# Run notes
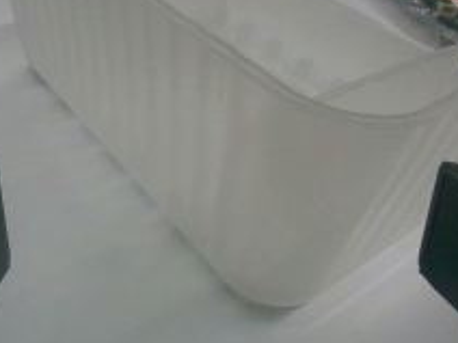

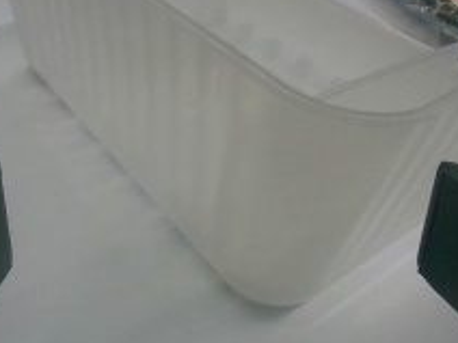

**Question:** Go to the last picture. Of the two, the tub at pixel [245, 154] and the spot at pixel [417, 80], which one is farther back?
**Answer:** spot at pixel [417, 80]

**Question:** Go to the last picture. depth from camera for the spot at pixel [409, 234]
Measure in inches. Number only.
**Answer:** 8.0

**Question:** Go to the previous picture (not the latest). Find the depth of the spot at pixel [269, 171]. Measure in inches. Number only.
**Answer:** 4.7

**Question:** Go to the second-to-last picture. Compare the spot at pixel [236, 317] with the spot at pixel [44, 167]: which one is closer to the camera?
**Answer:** spot at pixel [236, 317]

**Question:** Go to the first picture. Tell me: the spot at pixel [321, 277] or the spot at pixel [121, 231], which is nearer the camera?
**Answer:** spot at pixel [321, 277]

